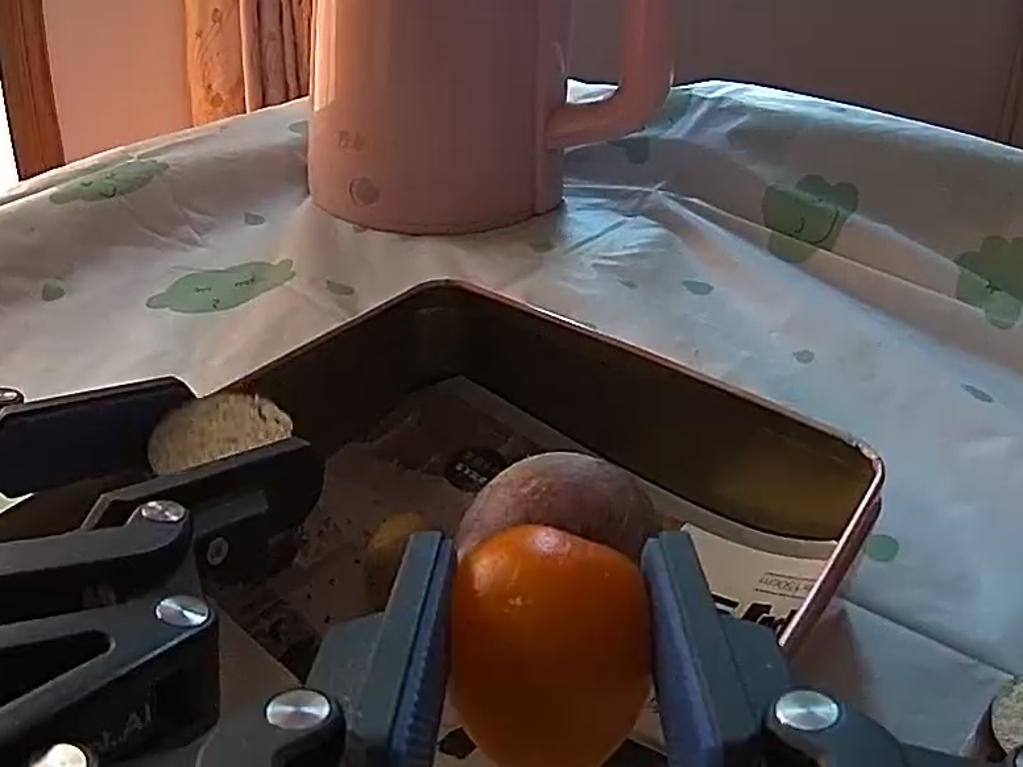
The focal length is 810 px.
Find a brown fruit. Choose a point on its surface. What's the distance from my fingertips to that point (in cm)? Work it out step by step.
Where the fingertips would meet: at (548, 569), depth ≈ 12.9 cm
Brown fruit: at (595, 500), depth ≈ 16.5 cm
Forward = object depth - fingertip depth = 16.5 - 12.9 = 3.6 cm
Right of the fingertips ≈ 1.0 cm
Down from the fingertips ≈ -0.5 cm
Straight-line distance = √(forward² + right² + down²) = √(3.6² + 1.0² + (-0.5)²) = 3.8 cm
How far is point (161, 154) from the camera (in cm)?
41.3
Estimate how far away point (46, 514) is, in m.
0.159
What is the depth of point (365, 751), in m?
0.071
